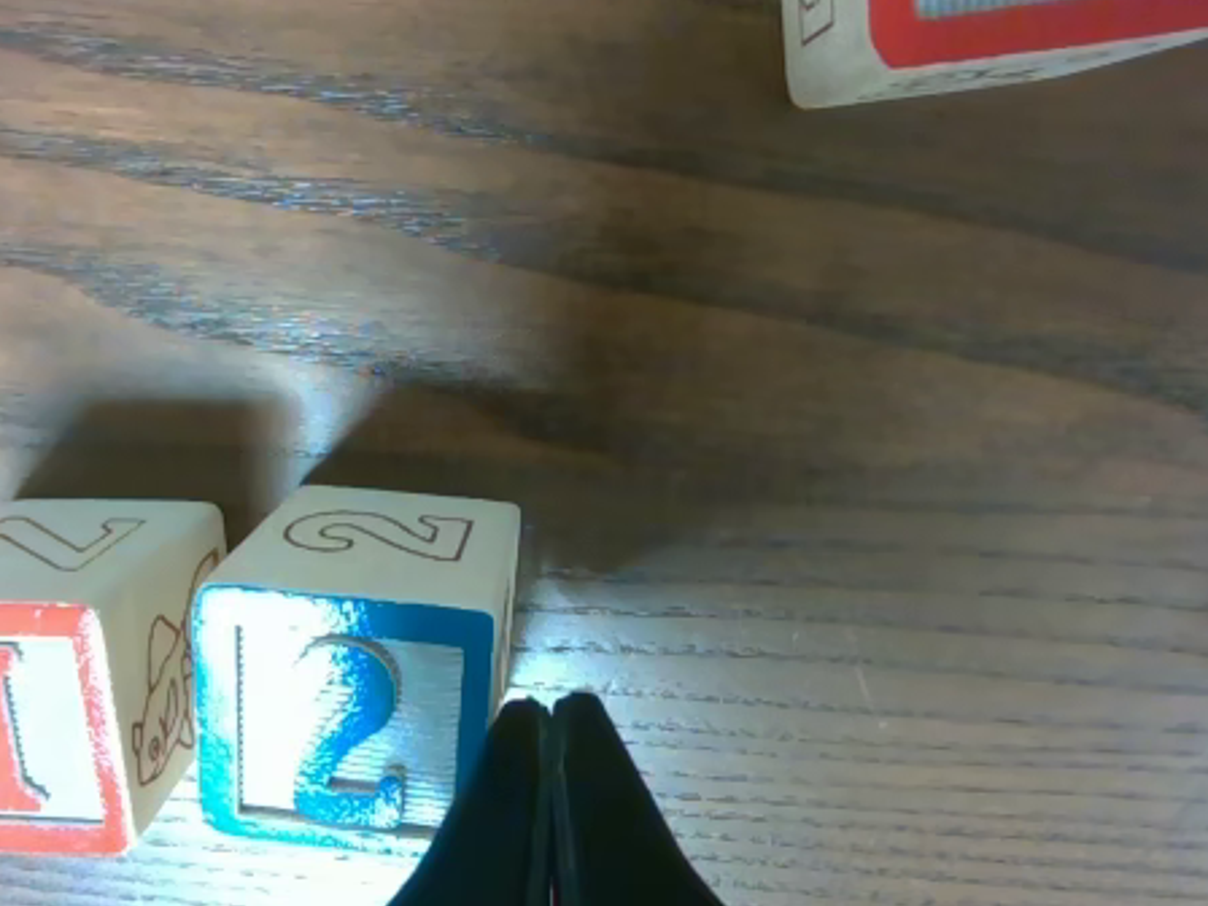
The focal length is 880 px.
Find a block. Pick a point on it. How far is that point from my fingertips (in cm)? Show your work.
Where the fingertips would meet: at (537, 765), depth: about 9.5 cm
Block: at (12, 661), depth: about 8.6 cm
Forward = object depth - fingertip depth = 8.6 - 9.5 = -0.9 cm
Right of the fingertips: about -5.2 cm
Down from the fingertips: about -1.3 cm
Total distance = sqrt(forward^2 + right^2 + down^2) = sqrt((-0.9)^2 + (-5.2)^2 + (-1.3)^2) = 5.4 cm
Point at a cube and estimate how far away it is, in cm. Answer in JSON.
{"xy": [904, 28], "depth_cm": 6.7}
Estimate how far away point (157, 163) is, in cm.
10.3
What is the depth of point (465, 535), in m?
0.100
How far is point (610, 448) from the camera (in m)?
0.108
